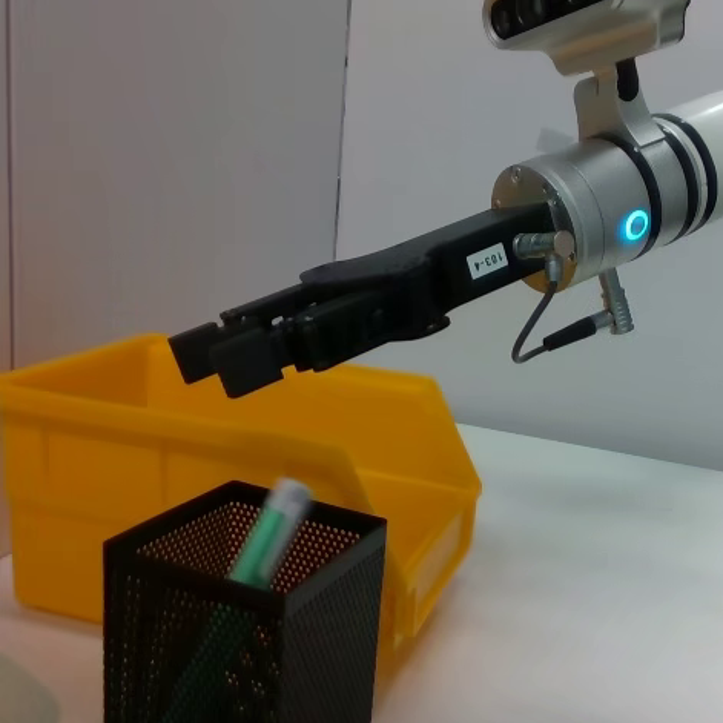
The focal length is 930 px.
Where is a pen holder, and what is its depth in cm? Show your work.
Position in the image: (209, 654)
Opposite edges: (105, 608), (379, 608)
Apparent span = 379 - 105 = 274 px
Physical span ≈ 9.8 cm
Distance = focal length × physical span / apparent span = 930 × 9.8 / 274 = 33.3 cm
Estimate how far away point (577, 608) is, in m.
0.54
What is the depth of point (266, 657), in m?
0.30
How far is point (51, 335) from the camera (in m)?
0.55
